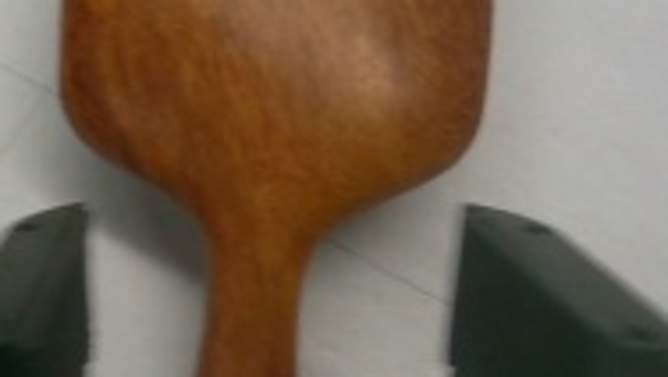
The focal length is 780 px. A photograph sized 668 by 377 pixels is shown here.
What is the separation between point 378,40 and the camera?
144 mm

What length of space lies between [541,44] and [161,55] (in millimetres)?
99

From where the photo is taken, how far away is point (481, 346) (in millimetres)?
95

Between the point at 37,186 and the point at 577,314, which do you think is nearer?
the point at 577,314

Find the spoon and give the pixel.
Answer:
(275,16)

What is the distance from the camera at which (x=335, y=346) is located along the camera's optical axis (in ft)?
0.543

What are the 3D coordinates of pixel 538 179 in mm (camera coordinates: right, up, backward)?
(45, 2, -185)

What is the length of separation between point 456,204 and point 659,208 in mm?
45

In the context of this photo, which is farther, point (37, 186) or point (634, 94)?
point (634, 94)

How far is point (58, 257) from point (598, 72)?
15.0 cm

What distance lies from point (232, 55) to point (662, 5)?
11.9 cm

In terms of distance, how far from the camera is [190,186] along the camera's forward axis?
13.7 centimetres

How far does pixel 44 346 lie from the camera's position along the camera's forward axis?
0.073 m

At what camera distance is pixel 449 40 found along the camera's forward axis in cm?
14.4

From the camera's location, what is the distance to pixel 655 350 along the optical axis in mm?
73

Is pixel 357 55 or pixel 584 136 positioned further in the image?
pixel 584 136

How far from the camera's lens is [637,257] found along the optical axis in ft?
0.599

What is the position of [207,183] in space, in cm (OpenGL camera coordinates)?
(-2.3, 0.1, -13.6)
